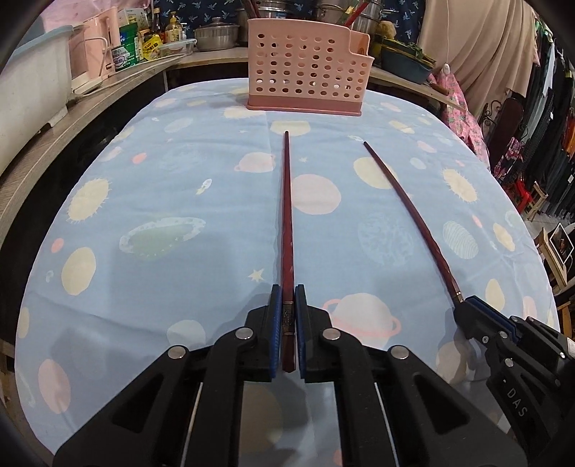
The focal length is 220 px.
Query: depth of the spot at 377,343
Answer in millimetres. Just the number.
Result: 114
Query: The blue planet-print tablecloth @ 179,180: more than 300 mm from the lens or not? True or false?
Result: False.
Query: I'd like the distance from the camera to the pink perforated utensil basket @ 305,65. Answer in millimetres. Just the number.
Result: 239
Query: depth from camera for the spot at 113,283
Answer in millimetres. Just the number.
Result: 119
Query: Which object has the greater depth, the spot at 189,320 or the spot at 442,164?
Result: spot at 442,164
